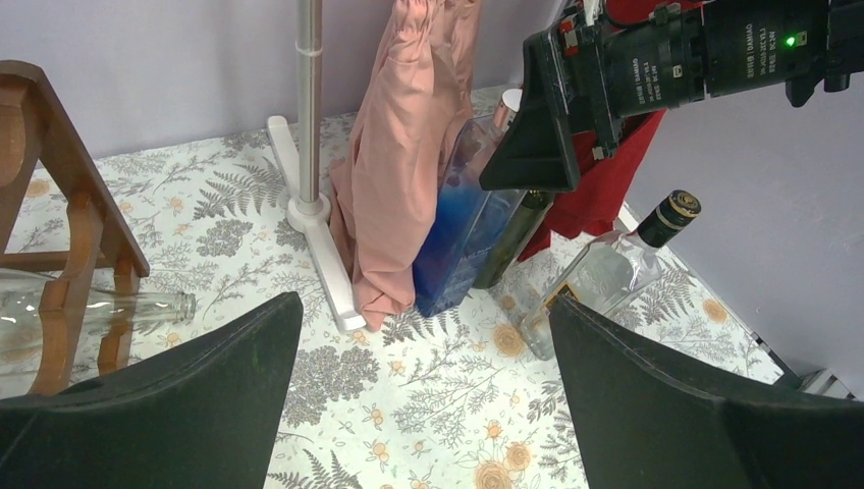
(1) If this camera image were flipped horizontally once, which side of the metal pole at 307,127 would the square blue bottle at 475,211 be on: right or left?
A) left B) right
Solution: A)
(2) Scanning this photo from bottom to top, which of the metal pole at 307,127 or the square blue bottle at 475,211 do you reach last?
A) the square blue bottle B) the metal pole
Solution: B)
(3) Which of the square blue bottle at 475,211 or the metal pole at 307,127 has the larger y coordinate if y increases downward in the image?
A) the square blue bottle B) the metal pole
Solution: A)
